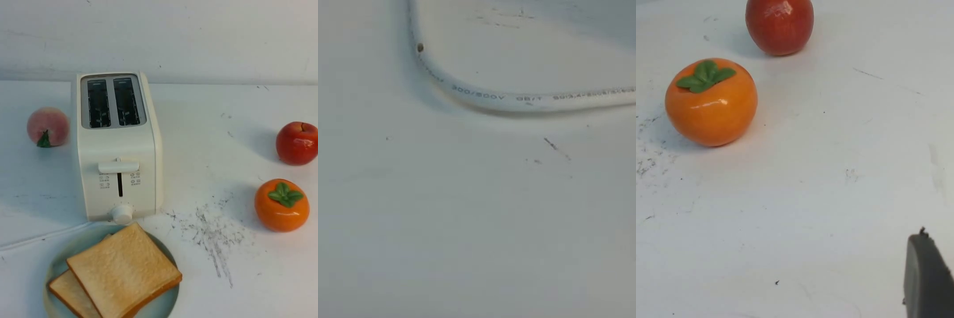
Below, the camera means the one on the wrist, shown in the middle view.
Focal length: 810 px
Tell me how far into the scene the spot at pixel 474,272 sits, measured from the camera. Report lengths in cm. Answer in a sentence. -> The estimated depth of the spot at pixel 474,272 from the camera is 25.2 cm.
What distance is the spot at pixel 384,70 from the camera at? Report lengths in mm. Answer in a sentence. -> The estimated depth of the spot at pixel 384,70 from the camera is 319 mm.
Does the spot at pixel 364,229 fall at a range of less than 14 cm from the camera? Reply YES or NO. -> NO
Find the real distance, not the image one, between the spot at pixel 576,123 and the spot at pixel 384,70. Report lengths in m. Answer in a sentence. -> The distance separating the spot at pixel 576,123 and the spot at pixel 384,70 is roughly 0.079 m.
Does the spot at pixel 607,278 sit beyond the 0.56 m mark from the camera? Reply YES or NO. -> NO
